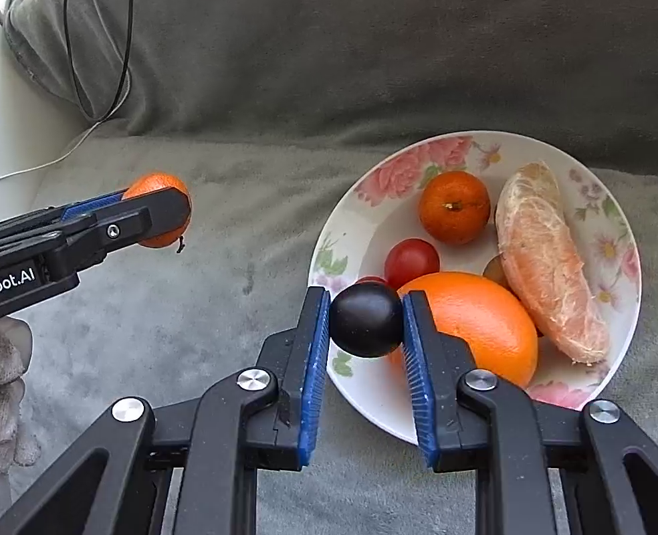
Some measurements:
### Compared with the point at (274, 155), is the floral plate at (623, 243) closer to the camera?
Yes

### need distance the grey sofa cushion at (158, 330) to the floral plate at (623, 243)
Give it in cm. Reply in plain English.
~31.3 centimetres

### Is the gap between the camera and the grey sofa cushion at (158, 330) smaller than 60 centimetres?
Yes

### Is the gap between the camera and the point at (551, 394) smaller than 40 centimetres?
Yes

